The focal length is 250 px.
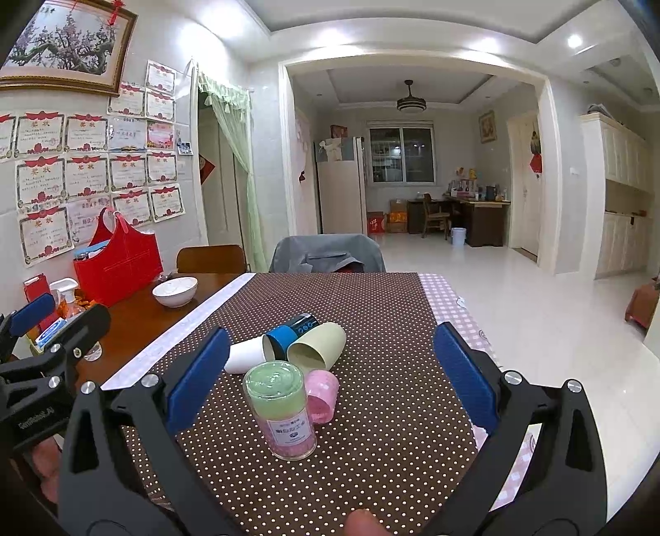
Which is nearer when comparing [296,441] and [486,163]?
[296,441]

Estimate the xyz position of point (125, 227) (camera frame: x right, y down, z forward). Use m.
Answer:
(-0.841, -0.111, 0.786)

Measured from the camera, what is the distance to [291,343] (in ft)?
1.469

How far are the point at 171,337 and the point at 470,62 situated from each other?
328.0cm

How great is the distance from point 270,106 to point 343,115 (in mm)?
2749

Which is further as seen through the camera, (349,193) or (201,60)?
(349,193)

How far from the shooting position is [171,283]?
0.795 meters

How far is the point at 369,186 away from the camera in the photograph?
199.95 inches

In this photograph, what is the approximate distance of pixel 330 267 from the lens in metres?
1.145

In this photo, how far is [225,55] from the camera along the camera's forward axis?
1.688m

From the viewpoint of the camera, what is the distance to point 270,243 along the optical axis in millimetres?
2670

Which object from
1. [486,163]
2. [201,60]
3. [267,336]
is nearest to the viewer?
[267,336]

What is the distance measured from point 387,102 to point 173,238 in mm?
4558

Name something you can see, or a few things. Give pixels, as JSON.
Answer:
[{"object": "brown dotted tablecloth", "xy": [371, 474]}]

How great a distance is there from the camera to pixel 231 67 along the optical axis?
1835 mm

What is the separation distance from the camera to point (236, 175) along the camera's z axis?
2419 millimetres

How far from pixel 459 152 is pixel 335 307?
16.907 feet

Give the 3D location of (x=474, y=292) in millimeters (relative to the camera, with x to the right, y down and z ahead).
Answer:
(1399, 364, 2208)
